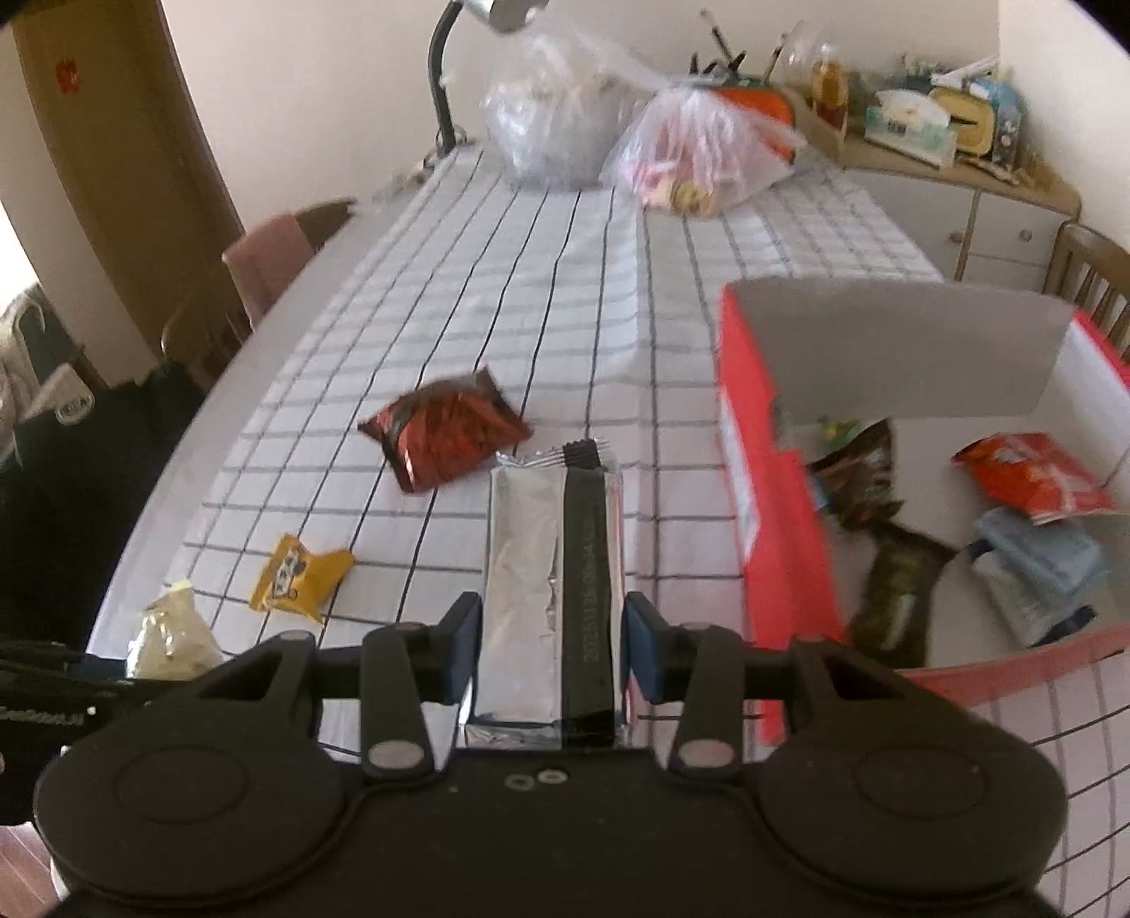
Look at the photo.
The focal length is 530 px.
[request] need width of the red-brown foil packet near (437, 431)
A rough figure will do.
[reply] Maybe 3 in.
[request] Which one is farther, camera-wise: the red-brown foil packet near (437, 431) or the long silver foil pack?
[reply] The more distant is the red-brown foil packet.
